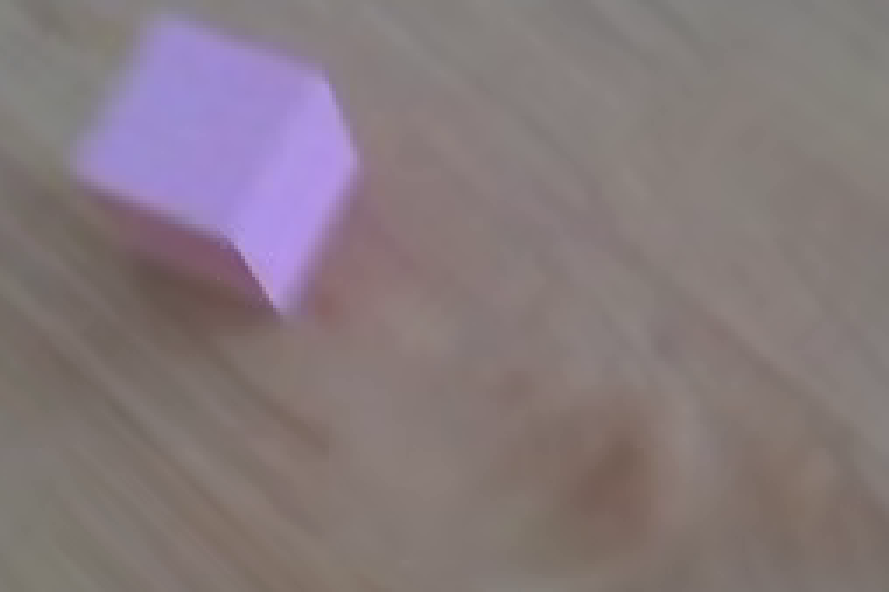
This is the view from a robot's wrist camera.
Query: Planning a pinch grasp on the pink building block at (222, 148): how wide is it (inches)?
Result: The pink building block at (222, 148): about 1.6 in.
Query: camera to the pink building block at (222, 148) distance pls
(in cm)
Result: Looks like 20.7 cm.
